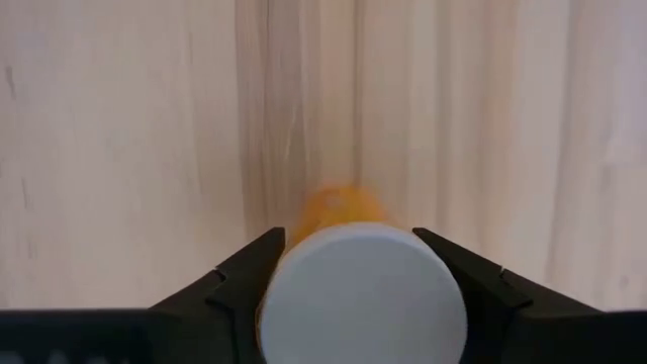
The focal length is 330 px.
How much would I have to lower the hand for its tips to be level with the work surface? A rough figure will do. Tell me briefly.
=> The drop is 43 millimeters.
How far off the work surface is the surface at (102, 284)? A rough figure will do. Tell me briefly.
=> It's 0 millimeters up.
